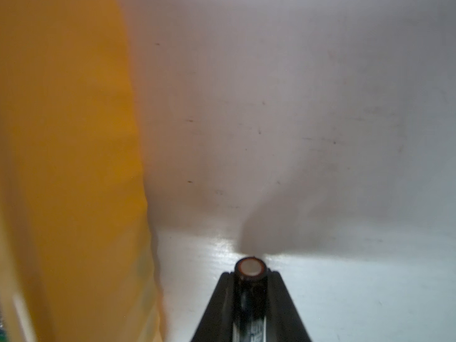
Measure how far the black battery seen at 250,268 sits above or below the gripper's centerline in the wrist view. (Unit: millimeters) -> up 16
